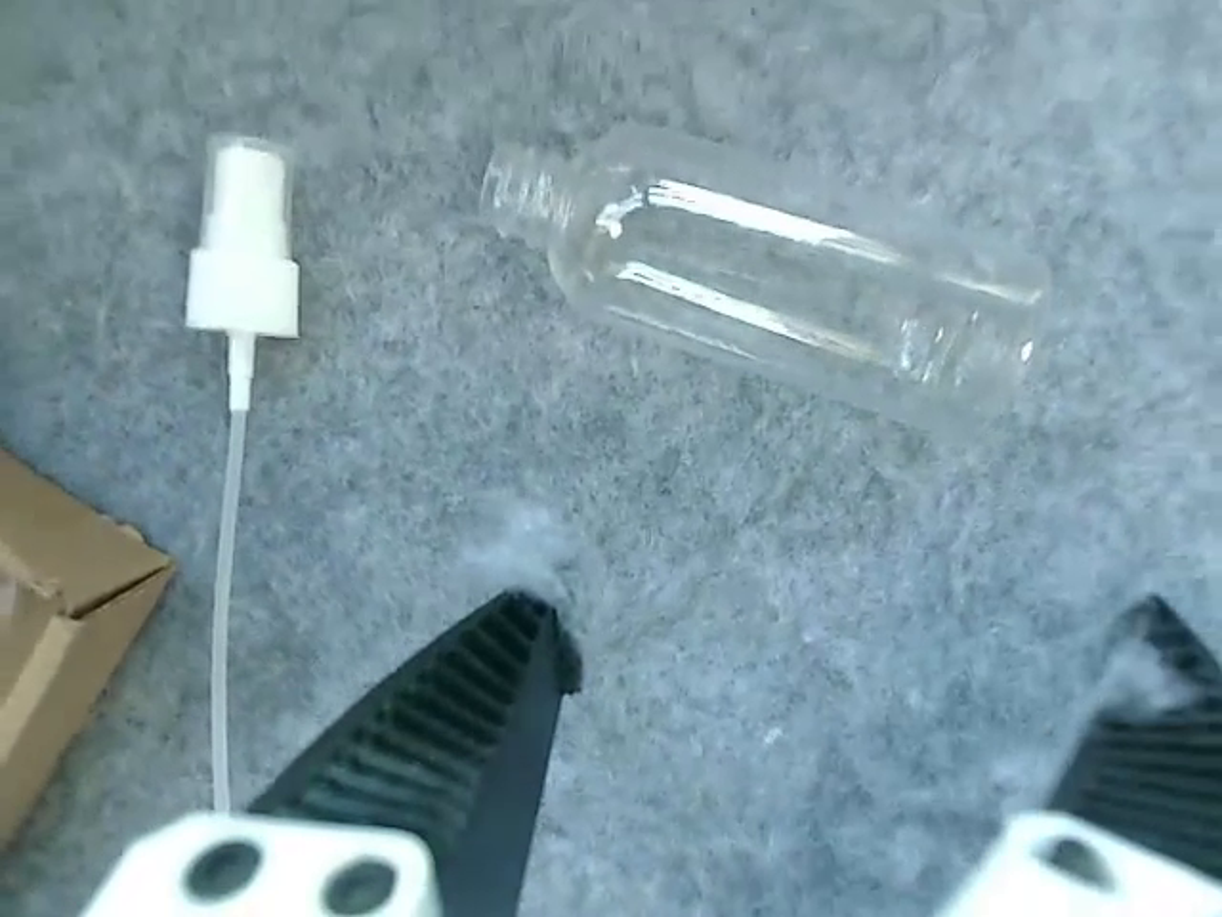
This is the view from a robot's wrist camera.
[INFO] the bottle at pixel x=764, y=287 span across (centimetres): 5
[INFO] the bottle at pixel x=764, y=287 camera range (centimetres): 20
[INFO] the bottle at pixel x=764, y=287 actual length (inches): 5
